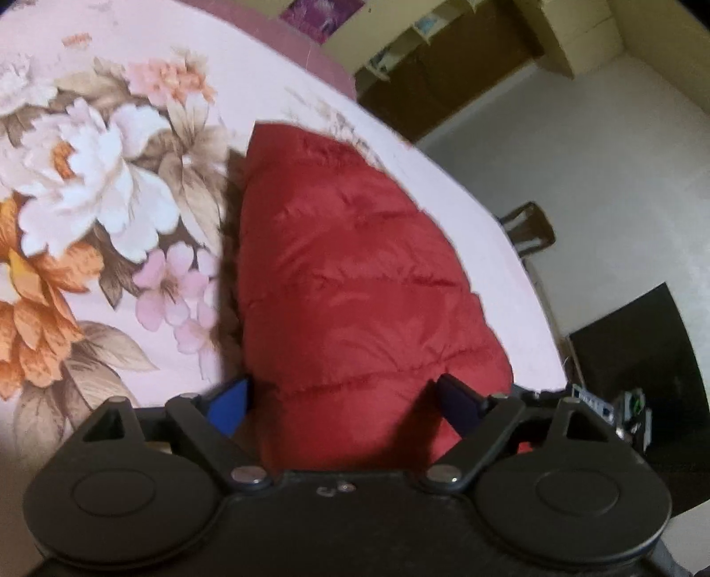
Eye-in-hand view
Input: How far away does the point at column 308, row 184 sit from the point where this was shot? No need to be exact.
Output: 166 mm
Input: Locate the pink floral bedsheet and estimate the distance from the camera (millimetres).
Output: column 111, row 177, 150 mm
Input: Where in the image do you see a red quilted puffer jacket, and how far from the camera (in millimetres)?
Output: column 355, row 284, 150 mm
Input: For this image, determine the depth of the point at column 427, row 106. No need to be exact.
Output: 2689 mm
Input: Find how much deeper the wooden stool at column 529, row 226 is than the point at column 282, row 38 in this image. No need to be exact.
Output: 892 mm
